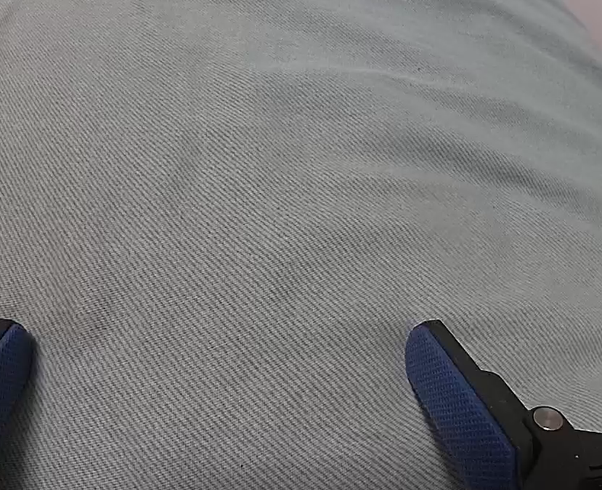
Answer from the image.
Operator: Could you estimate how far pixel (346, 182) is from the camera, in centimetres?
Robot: Roughly 14.3 centimetres from the viewpoint.
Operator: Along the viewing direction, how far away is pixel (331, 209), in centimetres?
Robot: Its depth is about 13.5 centimetres.
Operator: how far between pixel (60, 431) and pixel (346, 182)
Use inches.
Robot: approx 4.2 inches
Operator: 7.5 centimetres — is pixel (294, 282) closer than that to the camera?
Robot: no
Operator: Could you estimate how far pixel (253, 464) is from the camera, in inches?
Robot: Its depth is about 3.7 inches.
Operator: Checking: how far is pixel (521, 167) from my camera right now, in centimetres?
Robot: Somewhere near 17.3 centimetres.
